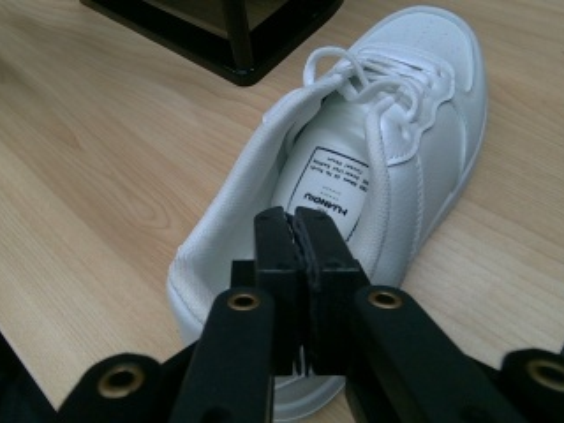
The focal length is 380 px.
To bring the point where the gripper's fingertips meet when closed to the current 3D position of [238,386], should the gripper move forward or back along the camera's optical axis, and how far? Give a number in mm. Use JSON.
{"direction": "back", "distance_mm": 62}

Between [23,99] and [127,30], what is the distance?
0.122 meters

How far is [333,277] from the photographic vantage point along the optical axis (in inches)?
2.99

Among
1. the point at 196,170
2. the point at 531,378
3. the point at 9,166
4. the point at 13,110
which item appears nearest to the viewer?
the point at 531,378

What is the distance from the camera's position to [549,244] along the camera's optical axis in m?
0.227

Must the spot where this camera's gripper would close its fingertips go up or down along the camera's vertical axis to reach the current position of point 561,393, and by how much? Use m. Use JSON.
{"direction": "down", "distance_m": 0.017}

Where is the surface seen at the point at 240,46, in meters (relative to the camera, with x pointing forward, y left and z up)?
(0.293, 0.032, 0.127)

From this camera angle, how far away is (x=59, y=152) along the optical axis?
0.988ft

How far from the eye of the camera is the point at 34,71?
0.361 metres

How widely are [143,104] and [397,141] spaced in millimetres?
236

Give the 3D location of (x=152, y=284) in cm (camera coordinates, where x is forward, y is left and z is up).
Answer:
(23.4, 8.1, -4.6)

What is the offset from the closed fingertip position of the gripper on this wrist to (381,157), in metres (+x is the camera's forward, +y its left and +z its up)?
(0.039, -0.037, 0.027)

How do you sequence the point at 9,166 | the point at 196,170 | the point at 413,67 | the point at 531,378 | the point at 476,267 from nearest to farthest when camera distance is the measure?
the point at 531,378
the point at 413,67
the point at 476,267
the point at 196,170
the point at 9,166

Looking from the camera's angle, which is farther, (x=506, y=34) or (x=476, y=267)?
(x=506, y=34)

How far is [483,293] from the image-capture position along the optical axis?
0.216 m

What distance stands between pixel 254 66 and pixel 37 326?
246mm

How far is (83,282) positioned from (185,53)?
218 millimetres

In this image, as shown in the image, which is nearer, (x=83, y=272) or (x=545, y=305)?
(x=545, y=305)

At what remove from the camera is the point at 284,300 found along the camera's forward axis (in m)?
0.078

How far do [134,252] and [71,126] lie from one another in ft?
0.482

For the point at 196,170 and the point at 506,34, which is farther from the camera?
the point at 506,34

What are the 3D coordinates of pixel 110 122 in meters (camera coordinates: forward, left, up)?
(0.312, 0.145, 0.075)

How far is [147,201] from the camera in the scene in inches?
10.51

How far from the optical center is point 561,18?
0.314m

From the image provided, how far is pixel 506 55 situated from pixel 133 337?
334 mm

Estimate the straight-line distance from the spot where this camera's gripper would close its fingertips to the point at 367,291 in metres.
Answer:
0.043

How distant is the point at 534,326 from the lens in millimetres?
205
